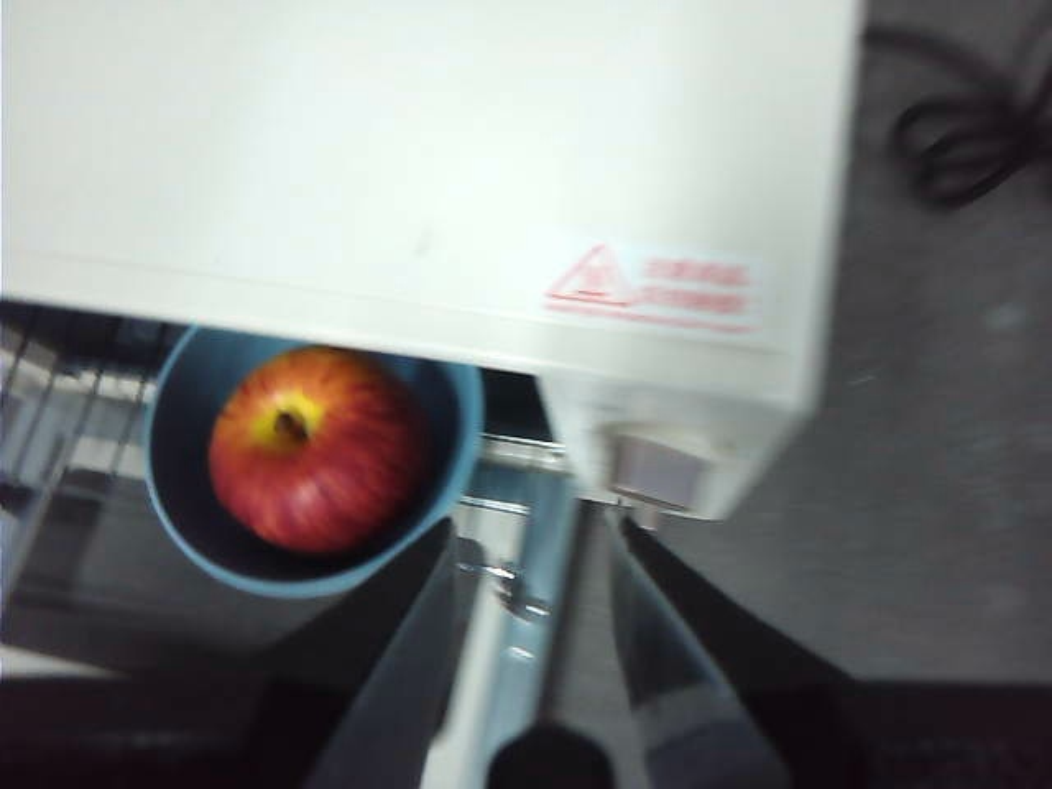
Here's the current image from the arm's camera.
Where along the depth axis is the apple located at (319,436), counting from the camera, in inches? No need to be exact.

10 in

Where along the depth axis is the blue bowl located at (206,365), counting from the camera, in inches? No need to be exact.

11 in

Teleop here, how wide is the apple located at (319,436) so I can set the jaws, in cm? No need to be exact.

7 cm

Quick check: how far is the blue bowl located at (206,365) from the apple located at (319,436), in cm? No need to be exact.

6 cm

